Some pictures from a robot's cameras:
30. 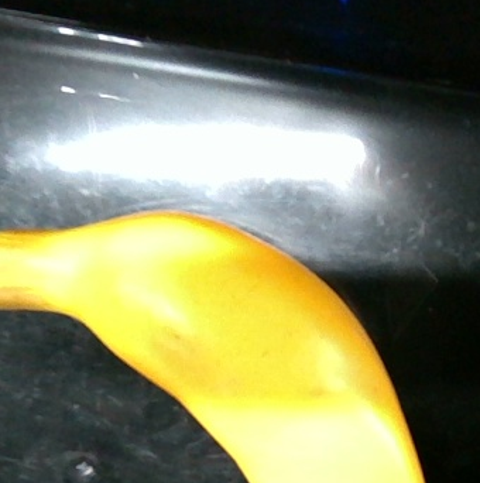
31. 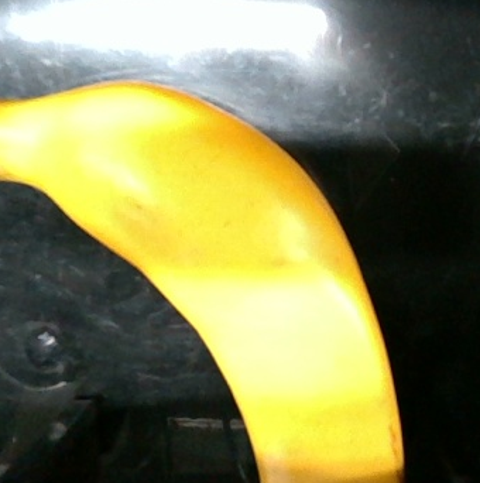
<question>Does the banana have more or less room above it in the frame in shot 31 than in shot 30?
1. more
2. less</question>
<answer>2</answer>
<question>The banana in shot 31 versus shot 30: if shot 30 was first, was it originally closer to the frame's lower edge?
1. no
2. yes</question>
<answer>2</answer>
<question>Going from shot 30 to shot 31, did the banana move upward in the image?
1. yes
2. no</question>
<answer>1</answer>
